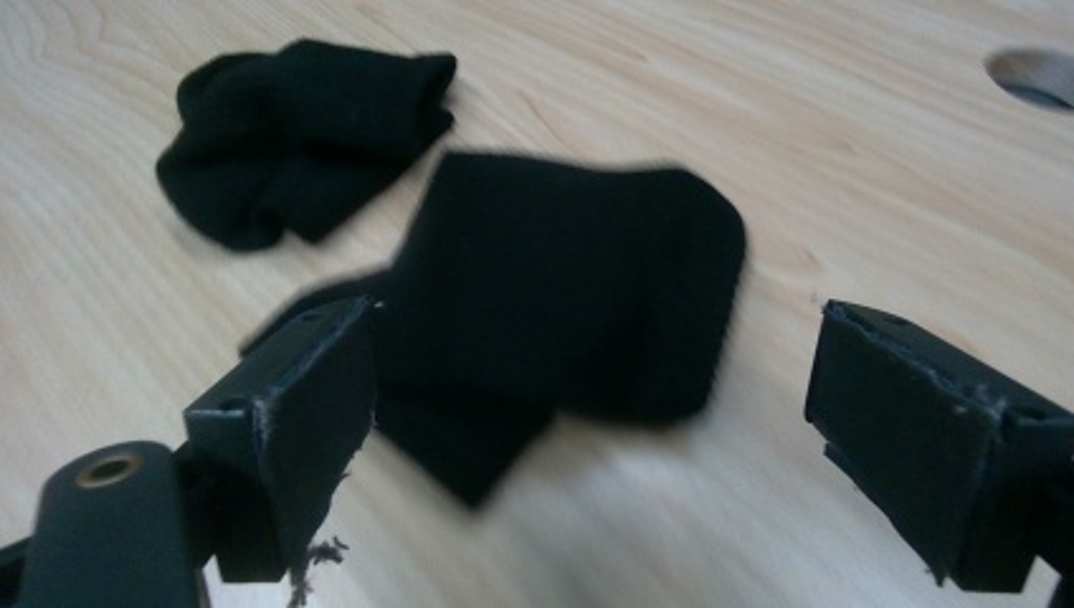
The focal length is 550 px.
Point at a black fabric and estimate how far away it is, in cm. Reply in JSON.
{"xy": [310, 120], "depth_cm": 18.7}
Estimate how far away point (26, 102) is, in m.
0.24
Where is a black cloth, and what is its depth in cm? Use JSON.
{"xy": [558, 285], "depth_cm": 13.7}
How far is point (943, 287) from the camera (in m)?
0.17
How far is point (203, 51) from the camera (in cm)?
26.3
